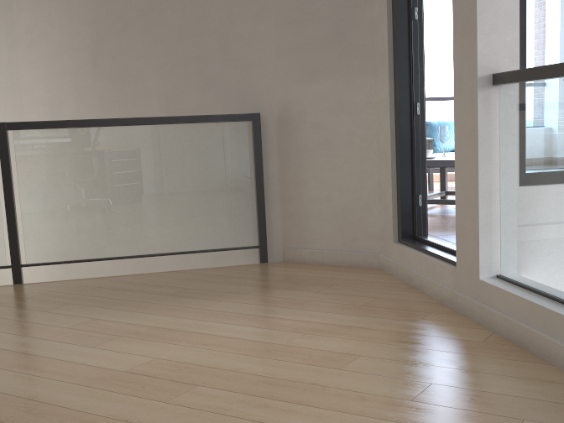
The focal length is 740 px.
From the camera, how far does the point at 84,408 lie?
253 cm

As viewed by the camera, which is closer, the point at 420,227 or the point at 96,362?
the point at 96,362

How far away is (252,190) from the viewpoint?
515 cm

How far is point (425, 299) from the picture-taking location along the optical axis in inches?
149

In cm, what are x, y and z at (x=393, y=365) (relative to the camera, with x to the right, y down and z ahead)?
(42, 58, 278)

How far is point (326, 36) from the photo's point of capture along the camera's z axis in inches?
184

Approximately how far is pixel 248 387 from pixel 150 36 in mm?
3510

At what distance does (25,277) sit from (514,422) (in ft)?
17.4

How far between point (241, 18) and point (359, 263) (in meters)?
1.82

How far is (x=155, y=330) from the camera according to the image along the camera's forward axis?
3.47 m

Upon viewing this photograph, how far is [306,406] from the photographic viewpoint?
2421 mm

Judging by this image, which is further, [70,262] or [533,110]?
[70,262]

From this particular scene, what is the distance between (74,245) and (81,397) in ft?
7.54

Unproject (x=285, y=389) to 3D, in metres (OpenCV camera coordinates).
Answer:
(0.01, 0.62, 2.60)

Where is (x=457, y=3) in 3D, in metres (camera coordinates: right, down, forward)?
(0.79, -0.93, 3.32)

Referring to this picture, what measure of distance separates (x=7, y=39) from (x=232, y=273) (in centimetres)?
312

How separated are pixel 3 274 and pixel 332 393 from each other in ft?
16.5

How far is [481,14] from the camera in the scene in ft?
10.3

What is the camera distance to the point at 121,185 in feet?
15.8

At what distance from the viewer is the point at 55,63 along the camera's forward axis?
19.9 feet

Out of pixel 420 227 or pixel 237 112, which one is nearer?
pixel 420 227

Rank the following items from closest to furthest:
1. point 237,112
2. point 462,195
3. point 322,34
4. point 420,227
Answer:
point 462,195 < point 420,227 < point 322,34 < point 237,112

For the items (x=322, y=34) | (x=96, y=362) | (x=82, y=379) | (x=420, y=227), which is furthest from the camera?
(x=322, y=34)
